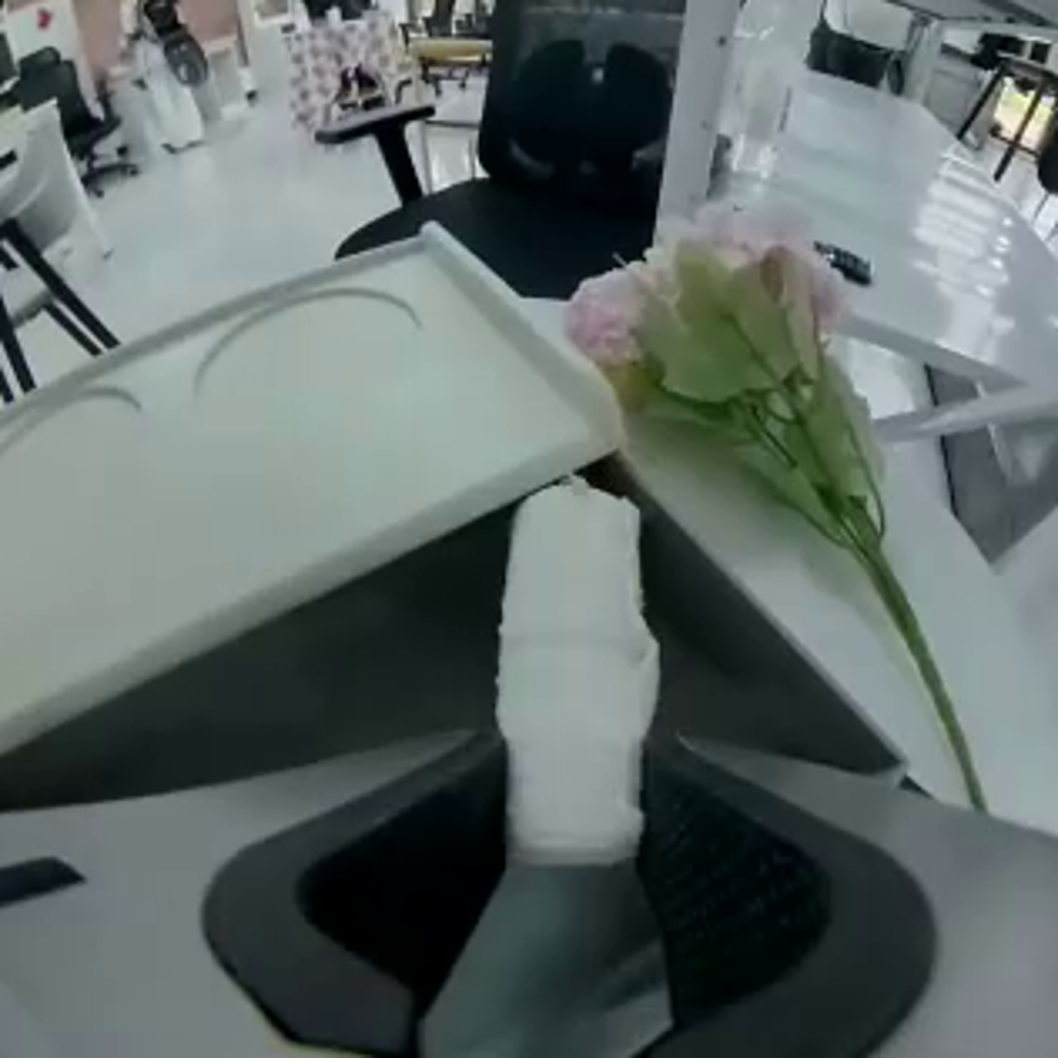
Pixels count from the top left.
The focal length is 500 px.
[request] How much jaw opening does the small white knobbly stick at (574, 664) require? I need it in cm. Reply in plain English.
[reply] The span of the small white knobbly stick at (574, 664) from edge to edge is 3.5 cm.
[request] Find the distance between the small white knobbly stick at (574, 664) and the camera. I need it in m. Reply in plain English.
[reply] Along the camera's viewing axis, the small white knobbly stick at (574, 664) is 0.106 m out.
